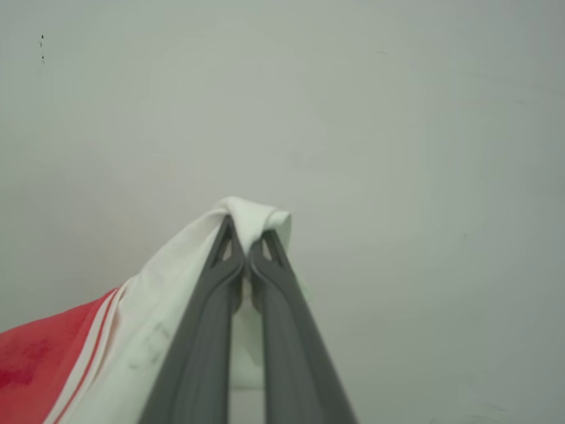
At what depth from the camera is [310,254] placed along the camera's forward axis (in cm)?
39.2

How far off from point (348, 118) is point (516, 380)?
38.4 centimetres

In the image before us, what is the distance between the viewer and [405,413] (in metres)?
0.44

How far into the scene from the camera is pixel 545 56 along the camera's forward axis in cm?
33.7

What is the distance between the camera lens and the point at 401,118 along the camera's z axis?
352mm

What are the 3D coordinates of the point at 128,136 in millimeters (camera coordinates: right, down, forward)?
(-199, -98, 375)

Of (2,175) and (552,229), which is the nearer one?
(552,229)

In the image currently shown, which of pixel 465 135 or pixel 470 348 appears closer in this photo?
pixel 465 135

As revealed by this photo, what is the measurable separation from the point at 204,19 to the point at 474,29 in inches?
11.83

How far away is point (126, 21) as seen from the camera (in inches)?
14.24

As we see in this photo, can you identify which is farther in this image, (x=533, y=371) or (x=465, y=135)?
(x=533, y=371)

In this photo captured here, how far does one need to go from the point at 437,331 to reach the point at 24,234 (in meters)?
0.60

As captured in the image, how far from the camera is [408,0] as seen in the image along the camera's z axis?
343 mm

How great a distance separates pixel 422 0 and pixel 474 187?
0.21 metres

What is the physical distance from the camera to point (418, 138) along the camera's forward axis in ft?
1.16

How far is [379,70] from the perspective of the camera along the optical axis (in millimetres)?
351

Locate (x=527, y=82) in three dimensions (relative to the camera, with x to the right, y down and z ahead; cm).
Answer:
(25.7, -13.7, 34.4)
